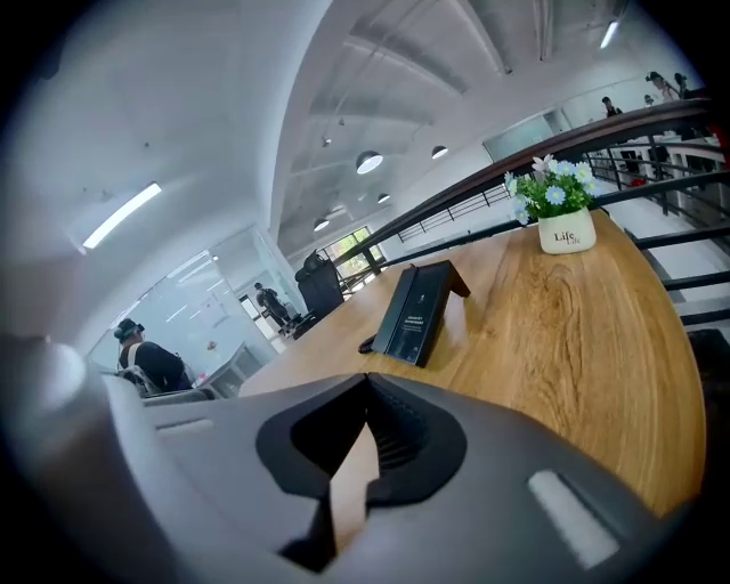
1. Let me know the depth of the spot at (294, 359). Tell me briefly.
The range from the camera to the spot at (294, 359) is 575 millimetres.
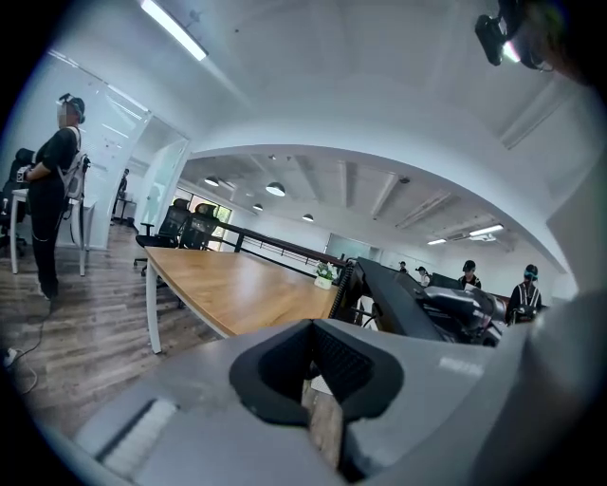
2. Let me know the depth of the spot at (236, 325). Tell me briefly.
The range from the camera to the spot at (236, 325) is 358 millimetres.
